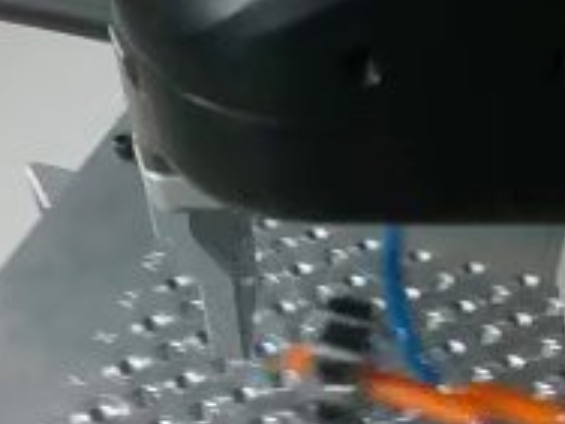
Estimate how far from the lens pixel (x=181, y=422) is. (Unit: cm) 28.2
For this image, is the camera closer to pixel (x=133, y=254) or not, when compared with pixel (x=16, y=145)? yes
Depth of pixel (x=458, y=281) from the viewer in cm? 32.6
How far would I have to move to get from pixel (x=536, y=311) to pixel (x=16, y=145) in a straight line in cm? 131.9
Report the depth value at pixel (x=536, y=311). (Unit: cm) 31.3
Let me know the depth of pixel (x=139, y=290). (Unit: cm) 32.5
